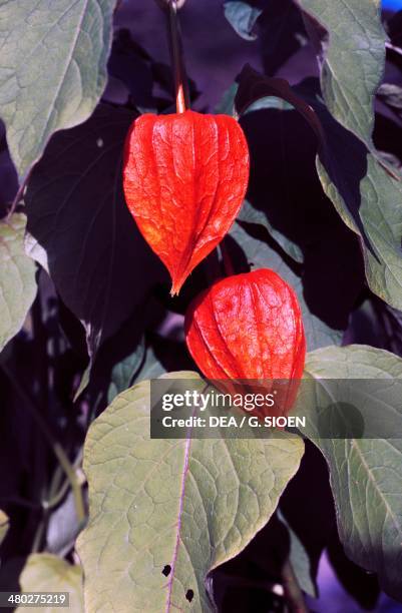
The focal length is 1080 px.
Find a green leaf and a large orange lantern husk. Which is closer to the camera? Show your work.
Green leaf: at (90, 224), depth ≈ 38.0 cm
Large orange lantern husk: at (183, 184), depth ≈ 32.3 cm
Compare the depths: 32.3 < 38.0
Answer: large orange lantern husk
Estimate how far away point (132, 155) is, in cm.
32.5
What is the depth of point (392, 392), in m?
0.369
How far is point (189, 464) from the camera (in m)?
0.355
